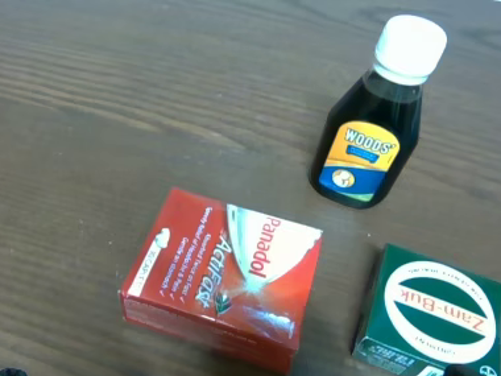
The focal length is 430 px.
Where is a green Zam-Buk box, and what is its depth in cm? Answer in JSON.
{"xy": [430, 329], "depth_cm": 20.7}
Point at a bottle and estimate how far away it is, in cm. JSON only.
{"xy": [369, 136], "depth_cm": 23.8}
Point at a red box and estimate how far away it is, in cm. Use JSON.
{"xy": [216, 285], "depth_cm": 20.4}
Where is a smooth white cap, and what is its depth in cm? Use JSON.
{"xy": [413, 38], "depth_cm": 20.3}
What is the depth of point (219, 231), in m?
0.222
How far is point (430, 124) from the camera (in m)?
0.345
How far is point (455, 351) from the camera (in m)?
0.201
